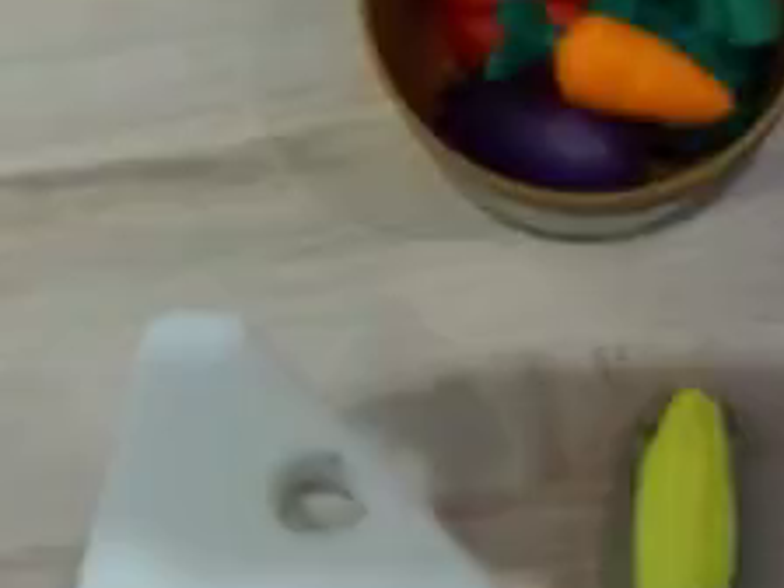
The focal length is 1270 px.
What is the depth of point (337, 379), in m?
0.47
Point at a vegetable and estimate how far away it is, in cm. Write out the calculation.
Position in the image: (516, 131)
Edges: (447, 104), (644, 165)
Apparent span = √((644 − 447)² + (165 − 104)²) = 206 px
Physical span ≈ 7.1 cm
Distance = focal length × physical span / apparent span = 1270 × 7.1 / 206 = 43.8 cm
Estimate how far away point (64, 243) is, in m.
0.49
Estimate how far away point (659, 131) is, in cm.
43.6
